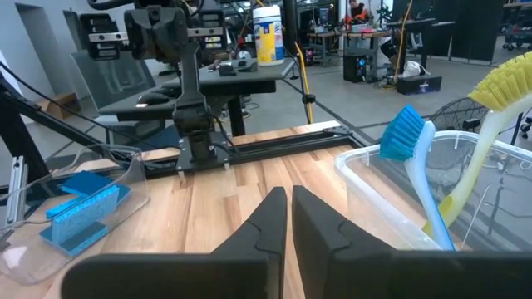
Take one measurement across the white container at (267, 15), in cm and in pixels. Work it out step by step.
Actual size ≈ 10.3 cm
Edge pixels: (255, 37), (282, 34)
Size in pixels = sqrt((282 - 255)^2 + (37 - 34)^2) = 27 px
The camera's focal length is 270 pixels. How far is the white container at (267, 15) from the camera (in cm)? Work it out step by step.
Depth = focal length * actual size / size in pixels = 270 * 10.3 / 27 = 103.0 cm
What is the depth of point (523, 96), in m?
0.27
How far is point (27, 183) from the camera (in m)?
0.57
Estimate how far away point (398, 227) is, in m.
0.21
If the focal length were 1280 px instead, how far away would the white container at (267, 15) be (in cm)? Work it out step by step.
Depth = focal length * actual size / size in pixels = 1280 * 10.3 / 27 = 488.3 cm
